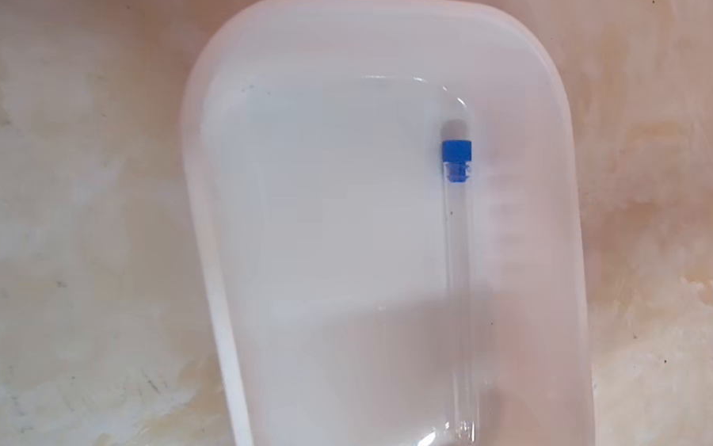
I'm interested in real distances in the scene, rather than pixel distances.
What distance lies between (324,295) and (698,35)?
1.078 ft

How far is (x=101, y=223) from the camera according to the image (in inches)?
9.46

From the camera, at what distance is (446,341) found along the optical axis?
0.289 metres

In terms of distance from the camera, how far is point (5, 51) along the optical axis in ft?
0.755

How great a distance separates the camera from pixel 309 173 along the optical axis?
26.3 cm

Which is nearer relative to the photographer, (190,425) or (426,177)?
(190,425)

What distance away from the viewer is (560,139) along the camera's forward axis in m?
0.237

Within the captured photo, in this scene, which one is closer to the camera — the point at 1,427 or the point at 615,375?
the point at 1,427

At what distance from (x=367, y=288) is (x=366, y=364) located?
3.6 centimetres

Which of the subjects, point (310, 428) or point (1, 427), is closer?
point (1, 427)

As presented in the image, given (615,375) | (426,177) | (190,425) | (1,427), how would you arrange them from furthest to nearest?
(615,375), (426,177), (190,425), (1,427)

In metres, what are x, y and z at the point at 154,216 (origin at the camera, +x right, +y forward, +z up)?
(-0.078, 0.246, 0.001)

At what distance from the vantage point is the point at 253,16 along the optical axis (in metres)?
0.191

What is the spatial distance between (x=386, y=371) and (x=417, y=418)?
0.033 metres

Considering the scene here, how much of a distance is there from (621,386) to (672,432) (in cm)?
7.5

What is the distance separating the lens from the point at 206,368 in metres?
0.253

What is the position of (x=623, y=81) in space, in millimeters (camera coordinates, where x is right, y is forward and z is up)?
(180, 334, 91)

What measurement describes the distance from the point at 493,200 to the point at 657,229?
154 mm

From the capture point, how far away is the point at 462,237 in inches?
11.44

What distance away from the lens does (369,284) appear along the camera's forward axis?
0.898 feet

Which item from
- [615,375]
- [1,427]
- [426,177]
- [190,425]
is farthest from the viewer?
[615,375]

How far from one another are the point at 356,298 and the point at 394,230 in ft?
0.122

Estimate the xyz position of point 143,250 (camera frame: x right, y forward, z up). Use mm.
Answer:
(-82, 245, -12)
